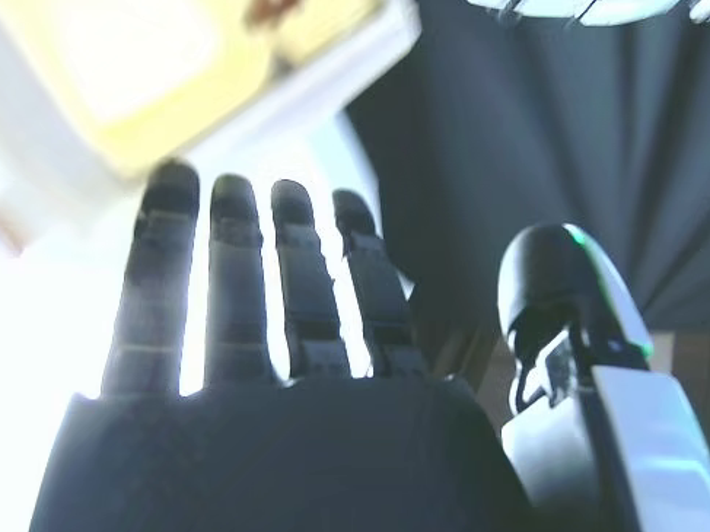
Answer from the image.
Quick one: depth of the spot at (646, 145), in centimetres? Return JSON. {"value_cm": 77.2}
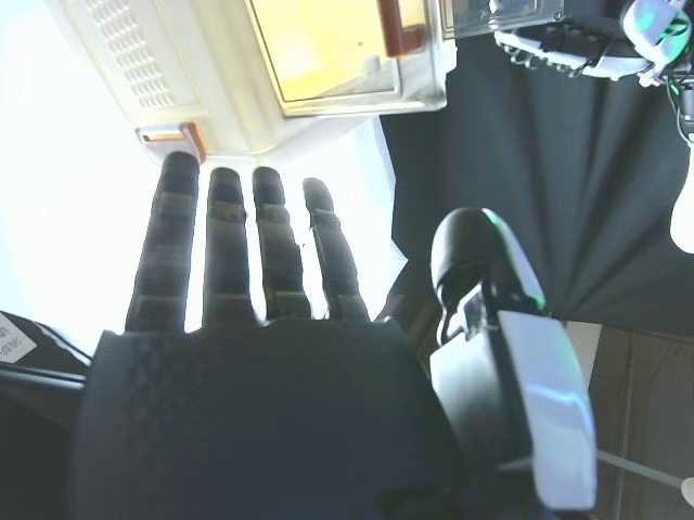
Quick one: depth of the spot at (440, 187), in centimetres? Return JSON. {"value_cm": 101.1}
